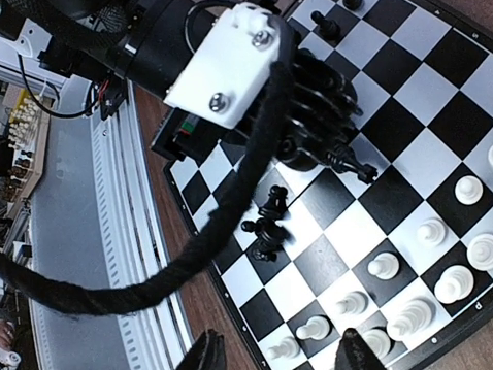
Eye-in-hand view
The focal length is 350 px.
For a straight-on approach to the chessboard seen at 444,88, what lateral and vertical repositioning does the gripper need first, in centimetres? Just 10.3 cm to the right and 4.7 cm up.
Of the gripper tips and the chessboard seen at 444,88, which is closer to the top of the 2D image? The chessboard seen at 444,88 is nearer the top of the 2D image than the gripper tips.
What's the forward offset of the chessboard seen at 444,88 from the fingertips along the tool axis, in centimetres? Estimated 13.5 cm.
